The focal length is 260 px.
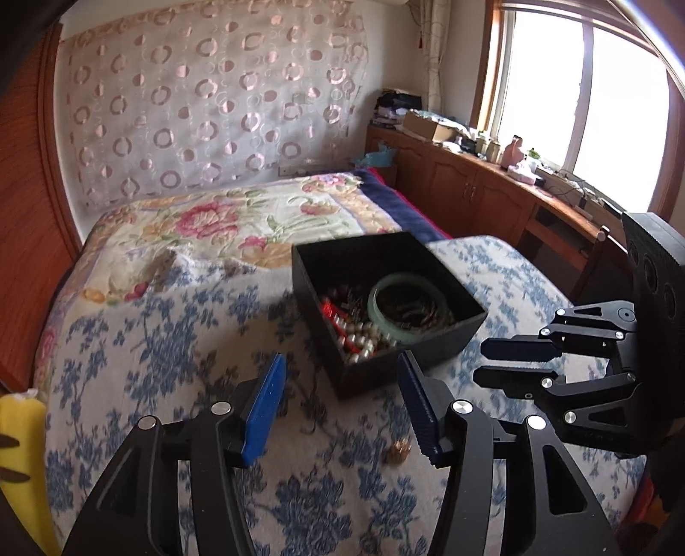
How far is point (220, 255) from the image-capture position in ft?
2.46

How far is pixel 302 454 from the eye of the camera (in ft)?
0.50

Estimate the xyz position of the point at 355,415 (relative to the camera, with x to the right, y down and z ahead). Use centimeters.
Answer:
(1.0, 9.2, 17.9)

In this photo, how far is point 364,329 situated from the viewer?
217 millimetres

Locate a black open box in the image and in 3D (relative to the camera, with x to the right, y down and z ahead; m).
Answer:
[445,347], at (0.080, 0.044, 0.191)

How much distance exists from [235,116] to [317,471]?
78.67 inches

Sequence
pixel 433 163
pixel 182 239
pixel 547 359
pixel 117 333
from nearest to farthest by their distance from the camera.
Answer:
pixel 547 359
pixel 117 333
pixel 182 239
pixel 433 163

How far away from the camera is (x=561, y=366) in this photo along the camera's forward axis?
21.8 cm

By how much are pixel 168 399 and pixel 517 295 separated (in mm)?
411

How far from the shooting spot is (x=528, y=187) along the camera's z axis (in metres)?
1.02

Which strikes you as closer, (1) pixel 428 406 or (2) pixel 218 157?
(1) pixel 428 406

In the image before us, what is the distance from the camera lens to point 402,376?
0.11m

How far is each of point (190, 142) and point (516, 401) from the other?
2.05 m

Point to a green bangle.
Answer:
[378, 300]

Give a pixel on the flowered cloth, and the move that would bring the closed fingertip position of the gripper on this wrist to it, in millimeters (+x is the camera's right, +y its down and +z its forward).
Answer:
(171, 342), offset (-157, 13, 72)

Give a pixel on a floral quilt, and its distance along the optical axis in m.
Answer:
(222,223), 0.909 m

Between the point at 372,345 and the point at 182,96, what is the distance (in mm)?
1960

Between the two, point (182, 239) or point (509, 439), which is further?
point (182, 239)

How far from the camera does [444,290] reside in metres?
0.23

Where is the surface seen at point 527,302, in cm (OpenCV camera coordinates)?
(25.1, 1.6, 29.4)

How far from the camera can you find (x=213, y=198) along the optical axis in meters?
1.05
